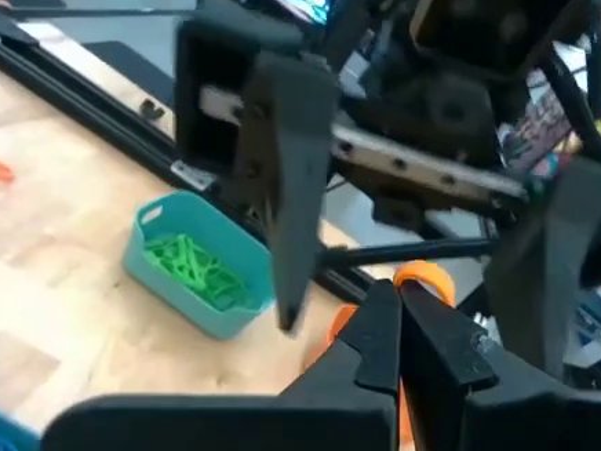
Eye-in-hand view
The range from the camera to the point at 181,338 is 0.43m.
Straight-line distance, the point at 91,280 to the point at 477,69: 0.39m.
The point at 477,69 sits 0.16m from the camera.
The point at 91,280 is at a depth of 0.43m.
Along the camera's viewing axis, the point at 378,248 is 0.59m out.
